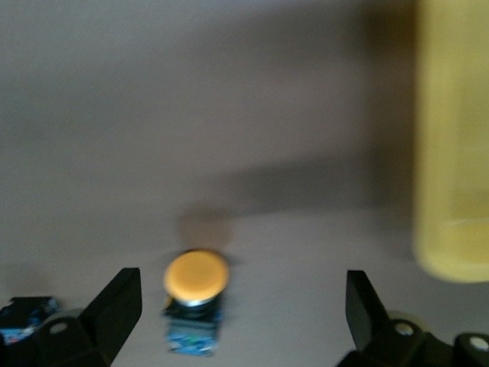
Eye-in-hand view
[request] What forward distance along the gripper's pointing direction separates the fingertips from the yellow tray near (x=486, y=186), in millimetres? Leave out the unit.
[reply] 52
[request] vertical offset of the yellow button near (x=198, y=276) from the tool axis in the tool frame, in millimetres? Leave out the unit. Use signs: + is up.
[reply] -28
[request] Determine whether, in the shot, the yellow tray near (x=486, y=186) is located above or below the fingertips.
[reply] above
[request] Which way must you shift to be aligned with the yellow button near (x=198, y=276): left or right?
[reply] left
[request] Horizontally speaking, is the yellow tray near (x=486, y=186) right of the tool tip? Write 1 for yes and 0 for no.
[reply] 1
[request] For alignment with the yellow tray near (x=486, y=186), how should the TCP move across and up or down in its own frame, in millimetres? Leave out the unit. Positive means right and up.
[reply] [144, 33]
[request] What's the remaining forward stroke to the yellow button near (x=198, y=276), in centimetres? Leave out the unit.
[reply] 6.0
